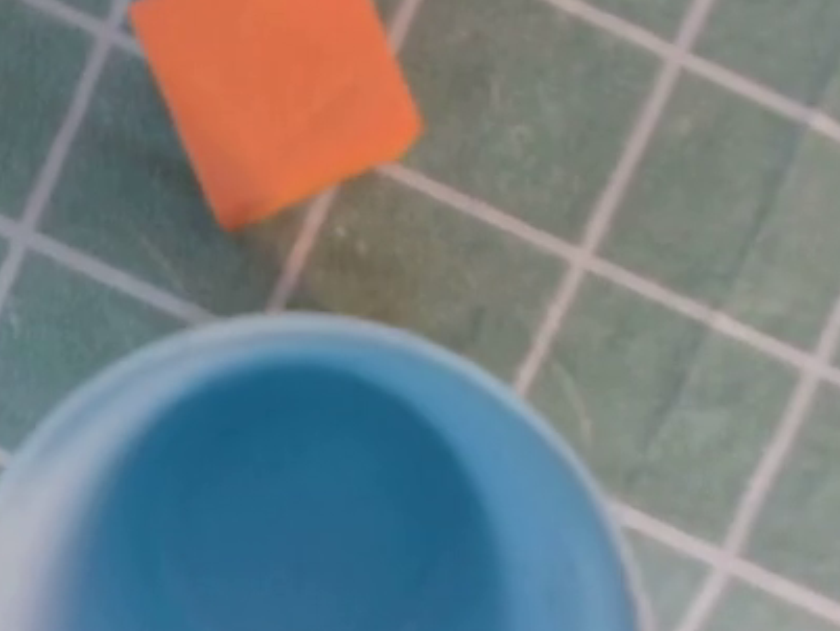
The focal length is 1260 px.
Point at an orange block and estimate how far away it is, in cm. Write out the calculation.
Position in the image: (276, 67)
Endpoints: (172, 118), (383, 28)
Apparent span = sqrt((383 - 172)^2 + (118 - 28)^2) = 229 px
Real span ≈ 3.5 cm
Depth = focal length * real span / apparent span = 1260 * 3.5 / 229 = 19.3 cm
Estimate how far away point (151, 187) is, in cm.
23.0
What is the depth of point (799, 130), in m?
0.232
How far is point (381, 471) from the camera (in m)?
0.232
